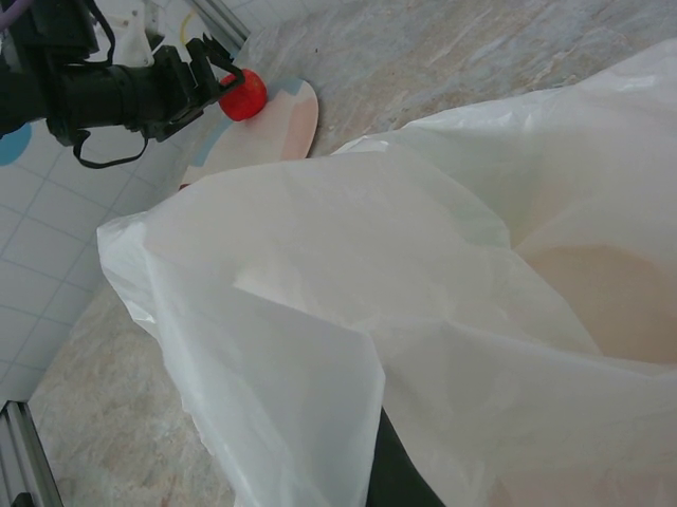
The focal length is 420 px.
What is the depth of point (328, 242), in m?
0.199
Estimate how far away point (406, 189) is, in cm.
22.2
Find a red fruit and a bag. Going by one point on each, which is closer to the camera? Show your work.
Red fruit: pixel (248, 97), depth ~ 53.2 cm
Bag: pixel (488, 242), depth ~ 22.9 cm
Depths: 22.9 < 53.2
Closer: bag
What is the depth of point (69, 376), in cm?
56.8
